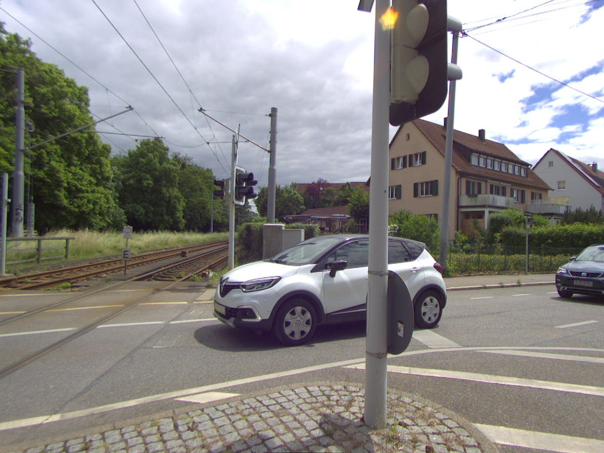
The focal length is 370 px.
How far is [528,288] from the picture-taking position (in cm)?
1127

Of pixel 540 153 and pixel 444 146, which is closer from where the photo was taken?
pixel 444 146

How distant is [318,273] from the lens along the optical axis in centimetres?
532

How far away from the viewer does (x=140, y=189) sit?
228 ft

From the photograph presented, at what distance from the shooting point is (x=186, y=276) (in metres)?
10.5

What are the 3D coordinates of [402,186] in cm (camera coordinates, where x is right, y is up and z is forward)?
(970, 369, 3580)

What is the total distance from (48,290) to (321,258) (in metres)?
5.93

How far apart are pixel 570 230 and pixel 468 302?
20150 mm

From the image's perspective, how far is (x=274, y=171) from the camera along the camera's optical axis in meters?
18.1

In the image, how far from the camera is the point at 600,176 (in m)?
58.5

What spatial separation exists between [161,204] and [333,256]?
68.7 metres

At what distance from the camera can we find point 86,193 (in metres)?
33.1

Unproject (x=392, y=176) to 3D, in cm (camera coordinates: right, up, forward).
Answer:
(903, 472, 3681)

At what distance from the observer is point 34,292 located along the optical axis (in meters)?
7.34

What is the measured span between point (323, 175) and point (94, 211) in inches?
1468

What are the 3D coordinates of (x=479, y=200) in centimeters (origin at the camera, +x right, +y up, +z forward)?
(1442, 199, 2987)

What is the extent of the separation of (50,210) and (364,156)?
35919 mm

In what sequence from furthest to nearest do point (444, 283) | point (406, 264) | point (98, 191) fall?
point (98, 191) > point (444, 283) > point (406, 264)

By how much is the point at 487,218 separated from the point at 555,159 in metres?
28.8

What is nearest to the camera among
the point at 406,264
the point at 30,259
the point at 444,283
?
the point at 406,264

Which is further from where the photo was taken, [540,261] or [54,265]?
[540,261]

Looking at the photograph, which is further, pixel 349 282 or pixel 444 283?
pixel 444 283

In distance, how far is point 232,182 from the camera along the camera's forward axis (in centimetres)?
1007
